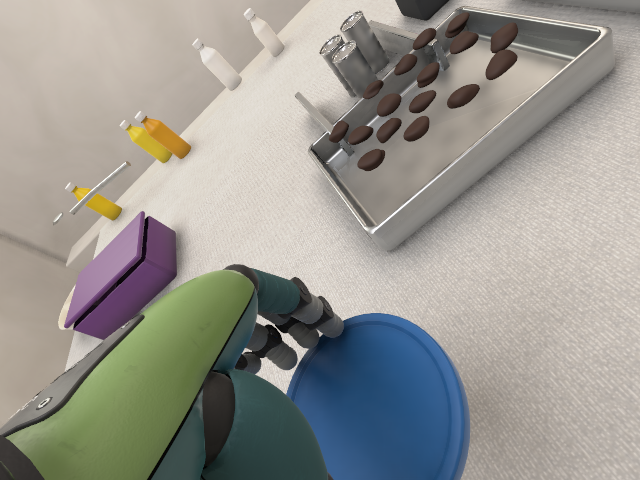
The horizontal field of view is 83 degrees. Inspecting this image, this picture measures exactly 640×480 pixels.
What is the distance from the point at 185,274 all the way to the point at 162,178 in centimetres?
52.8

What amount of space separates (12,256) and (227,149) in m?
1.885

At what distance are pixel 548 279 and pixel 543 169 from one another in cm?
11.9

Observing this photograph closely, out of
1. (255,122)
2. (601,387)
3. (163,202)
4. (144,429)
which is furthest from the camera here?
(163,202)

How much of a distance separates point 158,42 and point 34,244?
1394 millimetres

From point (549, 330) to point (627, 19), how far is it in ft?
1.163

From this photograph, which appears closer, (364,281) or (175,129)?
(364,281)

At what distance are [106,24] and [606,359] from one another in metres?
2.135

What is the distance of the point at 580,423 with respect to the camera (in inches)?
9.62

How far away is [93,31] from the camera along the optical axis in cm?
167.1

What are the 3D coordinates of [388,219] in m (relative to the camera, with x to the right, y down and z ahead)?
(0.073, -0.022, 0.386)

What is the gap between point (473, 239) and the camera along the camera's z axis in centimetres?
36.3

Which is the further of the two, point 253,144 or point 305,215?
point 253,144

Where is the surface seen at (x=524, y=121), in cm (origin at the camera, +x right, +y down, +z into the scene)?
(20.5, -11.9, 36.5)

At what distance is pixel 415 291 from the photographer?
37.3 centimetres

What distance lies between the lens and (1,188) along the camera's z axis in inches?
75.88

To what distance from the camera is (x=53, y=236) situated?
216.3 centimetres

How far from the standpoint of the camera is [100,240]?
1163 mm

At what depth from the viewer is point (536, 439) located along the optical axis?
0.254 meters

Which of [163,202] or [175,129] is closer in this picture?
[163,202]

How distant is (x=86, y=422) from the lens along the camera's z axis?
0.225 feet

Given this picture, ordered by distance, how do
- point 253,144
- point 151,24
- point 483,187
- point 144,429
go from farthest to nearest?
point 151,24
point 253,144
point 483,187
point 144,429

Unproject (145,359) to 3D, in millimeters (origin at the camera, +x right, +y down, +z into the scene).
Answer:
(-40, 28, 84)
